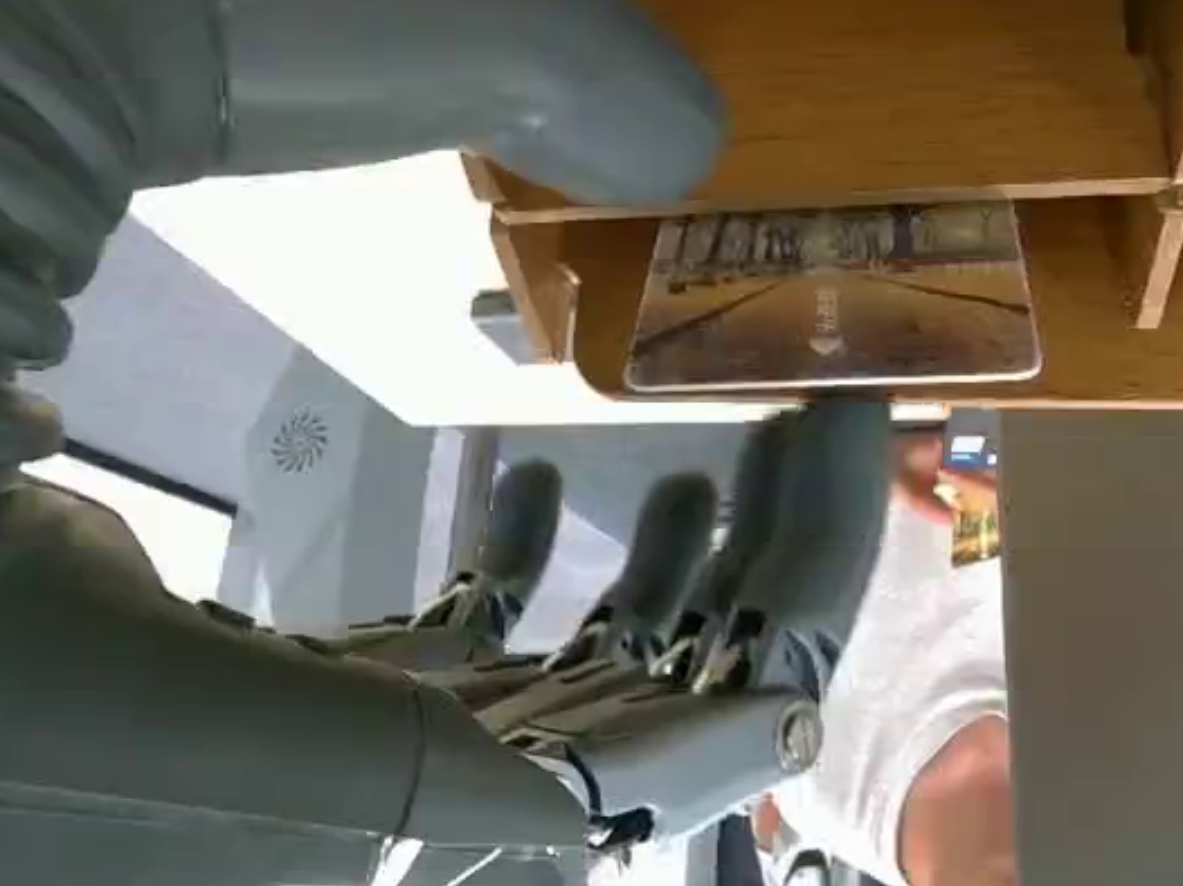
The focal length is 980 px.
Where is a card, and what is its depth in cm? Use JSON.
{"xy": [835, 295], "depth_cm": 14.1}
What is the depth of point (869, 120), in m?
0.150
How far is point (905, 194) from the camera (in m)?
0.146
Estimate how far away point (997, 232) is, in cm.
14.5
